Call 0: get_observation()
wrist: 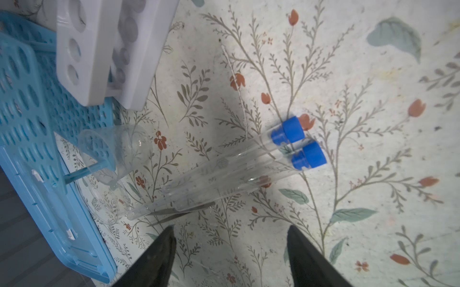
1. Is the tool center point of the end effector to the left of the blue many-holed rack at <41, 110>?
No
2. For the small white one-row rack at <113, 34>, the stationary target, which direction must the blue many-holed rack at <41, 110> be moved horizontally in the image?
right
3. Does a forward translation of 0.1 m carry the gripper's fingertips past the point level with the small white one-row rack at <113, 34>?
Yes
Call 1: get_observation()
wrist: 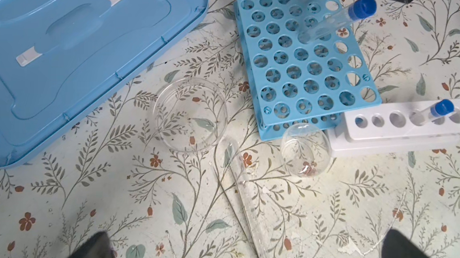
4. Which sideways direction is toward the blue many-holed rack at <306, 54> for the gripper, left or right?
right
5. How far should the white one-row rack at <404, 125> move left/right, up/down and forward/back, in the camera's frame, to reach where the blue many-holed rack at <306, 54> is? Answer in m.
0.101 to the left, then 0.074 up, then 0.019 forward
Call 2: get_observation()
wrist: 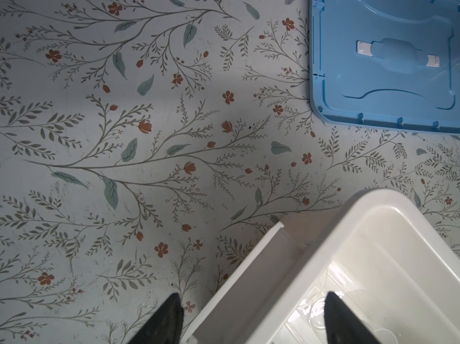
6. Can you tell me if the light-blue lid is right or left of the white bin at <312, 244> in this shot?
right
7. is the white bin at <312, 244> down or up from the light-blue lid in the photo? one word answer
down
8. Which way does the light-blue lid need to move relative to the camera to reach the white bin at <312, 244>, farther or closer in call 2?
closer
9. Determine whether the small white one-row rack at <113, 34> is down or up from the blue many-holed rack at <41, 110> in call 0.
up
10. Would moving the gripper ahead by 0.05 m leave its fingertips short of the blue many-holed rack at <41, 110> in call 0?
Yes
